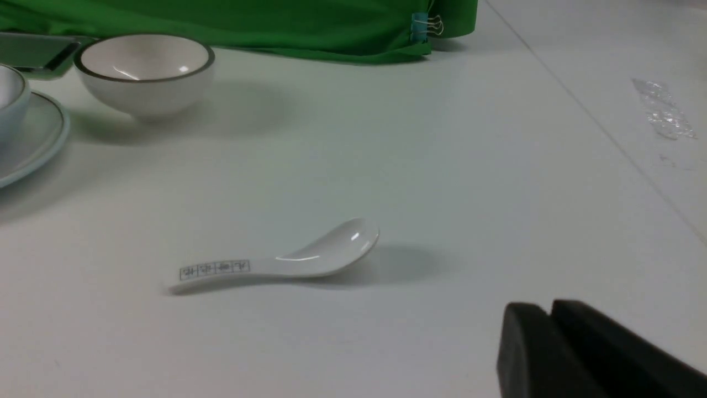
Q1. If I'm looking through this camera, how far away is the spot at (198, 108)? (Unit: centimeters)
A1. The camera is separated from the spot at (198, 108) by 48 centimeters.

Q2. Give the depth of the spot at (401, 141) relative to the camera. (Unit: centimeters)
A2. The camera sees the spot at (401, 141) at a depth of 48 centimeters.

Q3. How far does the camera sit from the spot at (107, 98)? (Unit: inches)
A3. The spot at (107, 98) lies at roughly 16 inches from the camera.

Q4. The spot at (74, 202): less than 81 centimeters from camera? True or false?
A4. true

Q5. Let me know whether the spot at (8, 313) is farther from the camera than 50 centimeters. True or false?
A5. false

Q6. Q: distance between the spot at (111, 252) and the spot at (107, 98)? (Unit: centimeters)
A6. The spot at (107, 98) lies at a distance from the spot at (111, 252) of about 15 centimeters.

